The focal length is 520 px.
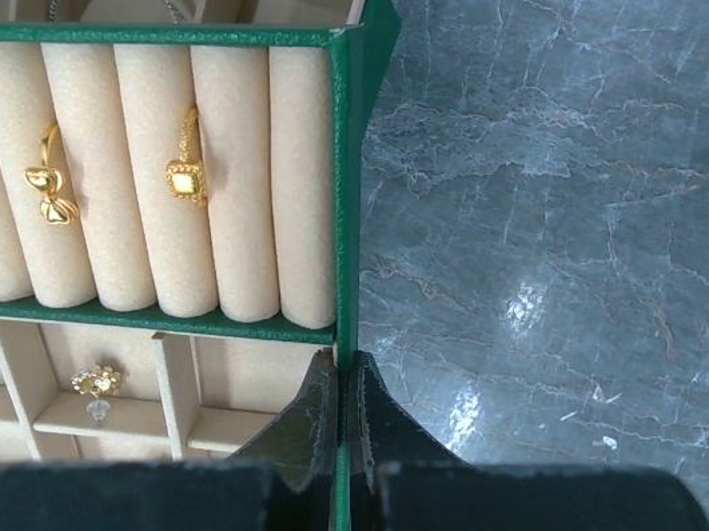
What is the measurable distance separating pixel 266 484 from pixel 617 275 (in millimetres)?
233

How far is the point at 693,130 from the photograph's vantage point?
0.706 ft

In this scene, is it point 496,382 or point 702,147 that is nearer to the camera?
point 702,147

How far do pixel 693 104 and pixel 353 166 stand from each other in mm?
178

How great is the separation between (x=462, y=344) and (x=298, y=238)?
6.25 inches

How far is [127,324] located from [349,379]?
5.7 centimetres

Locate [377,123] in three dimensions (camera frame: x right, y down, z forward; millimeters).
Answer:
(10, -64, 241)

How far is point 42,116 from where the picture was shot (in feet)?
0.375

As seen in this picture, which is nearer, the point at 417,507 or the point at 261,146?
the point at 417,507

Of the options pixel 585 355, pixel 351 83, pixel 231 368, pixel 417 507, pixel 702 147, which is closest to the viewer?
pixel 417 507

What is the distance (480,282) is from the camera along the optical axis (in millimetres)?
245

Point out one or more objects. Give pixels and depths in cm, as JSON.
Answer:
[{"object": "small pale stud", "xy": [98, 382], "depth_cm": 15.7}]

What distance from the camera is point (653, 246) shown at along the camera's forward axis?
0.227 m

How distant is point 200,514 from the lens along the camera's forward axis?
0.104 feet

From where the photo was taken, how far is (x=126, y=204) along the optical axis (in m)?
0.119

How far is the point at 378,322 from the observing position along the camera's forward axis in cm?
25.9

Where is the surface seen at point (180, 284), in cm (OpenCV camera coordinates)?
(-4.1, 0.5, 12.4)

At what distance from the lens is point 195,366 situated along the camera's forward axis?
15.4cm
